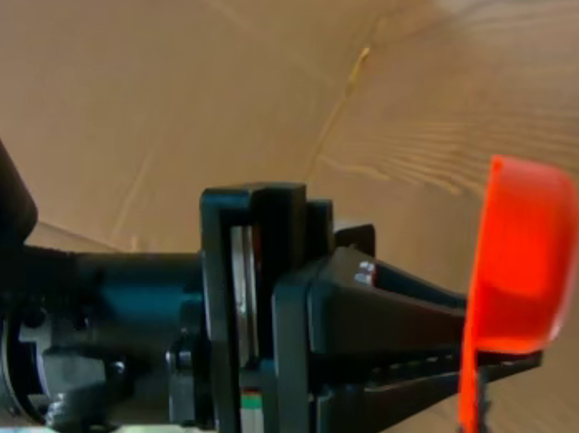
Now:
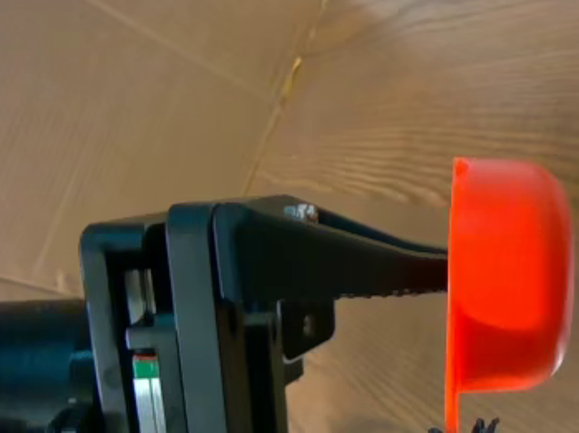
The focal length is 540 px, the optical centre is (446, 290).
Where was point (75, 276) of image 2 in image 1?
[150, 239]
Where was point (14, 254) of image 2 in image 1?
[95, 217]
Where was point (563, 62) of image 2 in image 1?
out of view
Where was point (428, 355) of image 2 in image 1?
hidden
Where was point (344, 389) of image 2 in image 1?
hidden
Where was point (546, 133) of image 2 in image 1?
out of view
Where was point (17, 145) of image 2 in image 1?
[106, 116]
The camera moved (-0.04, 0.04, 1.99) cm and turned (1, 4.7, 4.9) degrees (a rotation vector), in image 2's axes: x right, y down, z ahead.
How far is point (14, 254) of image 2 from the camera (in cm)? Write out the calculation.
Same point in image 1: (95, 217)
Lens distortion: too large to triangulate
Depth by eye ~ 71.0 cm
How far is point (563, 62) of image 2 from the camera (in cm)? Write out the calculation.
Same point in image 1: out of view, so can't triangulate
Depth by eye ~ 41.8 cm
